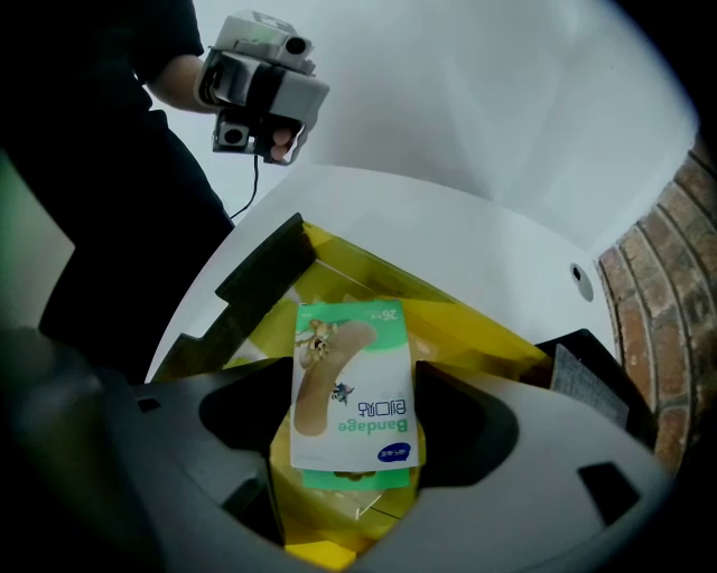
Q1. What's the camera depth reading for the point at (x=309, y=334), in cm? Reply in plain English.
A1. From the look of it, the point at (x=309, y=334) is 10.2 centimetres from the camera.

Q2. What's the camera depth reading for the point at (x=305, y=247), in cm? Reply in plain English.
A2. From the look of it, the point at (x=305, y=247) is 13.7 centimetres from the camera.

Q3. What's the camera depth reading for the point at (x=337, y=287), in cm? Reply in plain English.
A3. From the look of it, the point at (x=337, y=287) is 14.4 centimetres from the camera.

